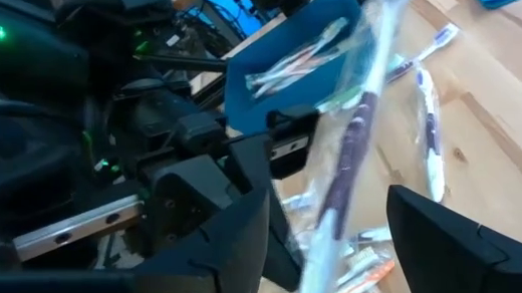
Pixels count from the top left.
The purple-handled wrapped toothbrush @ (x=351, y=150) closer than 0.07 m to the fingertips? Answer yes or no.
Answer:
Yes
